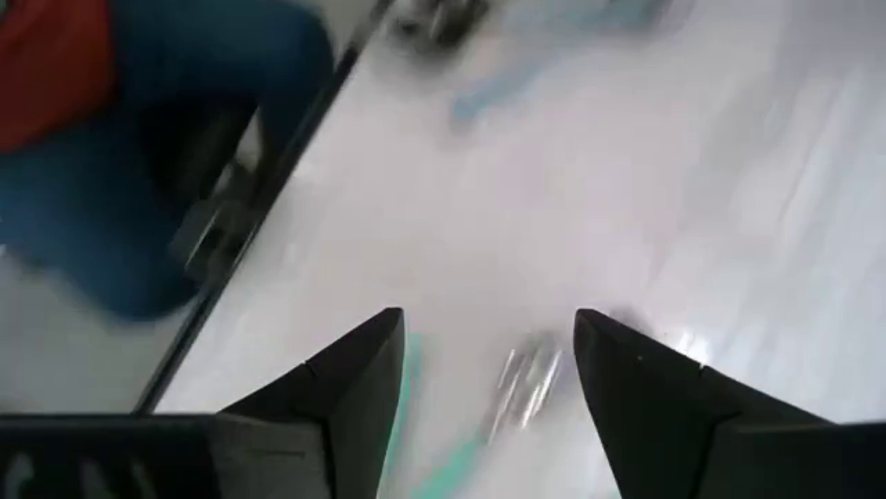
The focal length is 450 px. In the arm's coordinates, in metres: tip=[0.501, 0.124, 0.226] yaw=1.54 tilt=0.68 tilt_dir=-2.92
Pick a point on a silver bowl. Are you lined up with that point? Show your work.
Silver bowl: at (526, 377)
Where the gripper would land if lowered straight down: (525, 366)
Gap right in the image ≈ 0.000 m
Gap up in the image ≈ -0.008 m
Image right, in the arm's axes = (cos(yaw), sin(yaw)) = (cos(1.54), sin(1.54)) = (0.031, 1.000)
Image up, in the arm's axes = (-sin(yaw), cos(yaw)) = (-1.000, 0.031)
Move = gap right × image right + gap up × image up = 0.000 × (0.031, 1.000) + (-0.008) × (-1.000, 0.031) = (0.008, 0.000) m
New position = tip + move = (0.501, 0.124) + (0.008, 0.000) = (0.509, 0.124) m
Distance to move = √(0.008² + 0.000²) = 0.008 m
Lined up (within 0.02 m)? 0.008 < 0.02, so yes
